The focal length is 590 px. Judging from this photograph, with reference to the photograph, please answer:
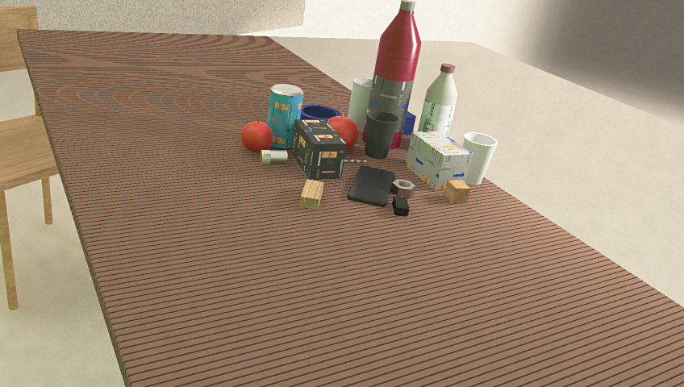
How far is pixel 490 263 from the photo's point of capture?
939 mm

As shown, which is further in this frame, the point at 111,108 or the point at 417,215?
the point at 111,108

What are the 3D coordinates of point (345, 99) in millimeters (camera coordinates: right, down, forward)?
(10, -252, 1585)

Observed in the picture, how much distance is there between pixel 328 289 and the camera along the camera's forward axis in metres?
0.811

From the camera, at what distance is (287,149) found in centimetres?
122.3

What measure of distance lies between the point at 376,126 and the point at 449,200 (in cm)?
22.3

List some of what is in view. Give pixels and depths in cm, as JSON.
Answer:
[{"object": "bottle", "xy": [396, 68], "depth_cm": 122.6}, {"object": "box", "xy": [318, 149], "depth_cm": 108.8}, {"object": "cup", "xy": [478, 155], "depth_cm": 116.6}, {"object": "nut", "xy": [402, 188], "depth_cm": 109.1}]

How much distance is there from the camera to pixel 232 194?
101.4cm

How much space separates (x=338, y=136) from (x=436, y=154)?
0.193 metres

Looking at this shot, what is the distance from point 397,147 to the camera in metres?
1.324

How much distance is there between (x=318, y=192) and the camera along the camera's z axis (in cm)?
102.5

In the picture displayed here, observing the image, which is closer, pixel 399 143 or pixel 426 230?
pixel 426 230

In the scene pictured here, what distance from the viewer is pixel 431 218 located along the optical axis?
104.4 cm

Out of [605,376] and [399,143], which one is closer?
[605,376]

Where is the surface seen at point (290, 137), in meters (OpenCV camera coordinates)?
(-0.105, -0.115, 1.209)

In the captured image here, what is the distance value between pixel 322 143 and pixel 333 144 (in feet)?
0.072

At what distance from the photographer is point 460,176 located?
1.162 metres

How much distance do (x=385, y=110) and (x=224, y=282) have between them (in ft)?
2.020
